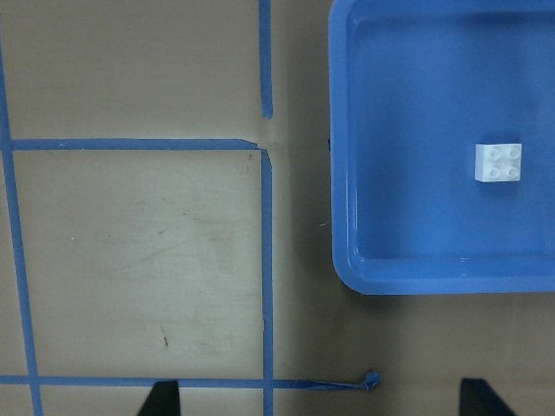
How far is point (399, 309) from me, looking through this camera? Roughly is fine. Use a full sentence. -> Point (399, 309) has a depth from the camera of 0.44 meters.
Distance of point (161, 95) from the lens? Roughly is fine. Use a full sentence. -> The distance from the camera to point (161, 95) is 0.42 meters.
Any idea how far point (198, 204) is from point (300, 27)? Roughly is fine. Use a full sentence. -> The distance from point (198, 204) to point (300, 27) is 0.18 meters.
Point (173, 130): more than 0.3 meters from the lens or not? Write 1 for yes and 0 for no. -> 1
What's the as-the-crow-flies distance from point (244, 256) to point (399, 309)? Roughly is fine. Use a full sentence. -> The Euclidean distance from point (244, 256) to point (399, 309) measures 0.16 meters.
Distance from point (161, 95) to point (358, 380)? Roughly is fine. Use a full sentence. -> The estimated distance from point (161, 95) to point (358, 380) is 0.33 meters.
